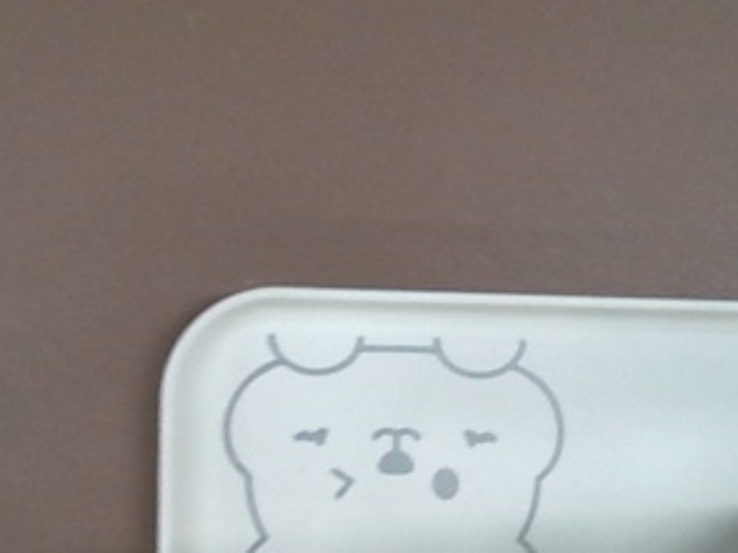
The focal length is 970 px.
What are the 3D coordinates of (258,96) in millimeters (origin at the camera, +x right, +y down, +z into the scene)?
(-34, -54, 298)

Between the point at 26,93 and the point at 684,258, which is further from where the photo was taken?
the point at 684,258

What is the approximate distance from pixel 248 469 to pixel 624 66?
0.560 feet

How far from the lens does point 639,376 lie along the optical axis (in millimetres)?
303

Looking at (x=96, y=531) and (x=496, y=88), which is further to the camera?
(x=496, y=88)

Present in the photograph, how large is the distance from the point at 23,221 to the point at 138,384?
5.9cm

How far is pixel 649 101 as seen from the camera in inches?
12.31

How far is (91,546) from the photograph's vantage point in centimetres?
28.1

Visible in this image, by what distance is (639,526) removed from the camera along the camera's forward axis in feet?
0.984

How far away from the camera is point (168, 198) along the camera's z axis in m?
0.292

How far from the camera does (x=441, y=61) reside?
0.306 meters

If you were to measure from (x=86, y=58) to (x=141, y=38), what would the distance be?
1.8 cm

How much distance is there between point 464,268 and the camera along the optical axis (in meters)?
0.301

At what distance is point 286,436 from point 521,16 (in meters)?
0.149

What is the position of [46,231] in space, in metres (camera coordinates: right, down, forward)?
(-0.096, -0.013, 0.287)

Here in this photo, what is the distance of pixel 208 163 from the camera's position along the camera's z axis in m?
0.294

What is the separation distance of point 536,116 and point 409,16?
0.050 metres

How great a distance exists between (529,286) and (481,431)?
0.155 feet

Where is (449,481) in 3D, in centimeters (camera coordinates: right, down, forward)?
(2.4, 6.3, 29.3)

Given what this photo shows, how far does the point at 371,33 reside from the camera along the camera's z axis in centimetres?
30.4
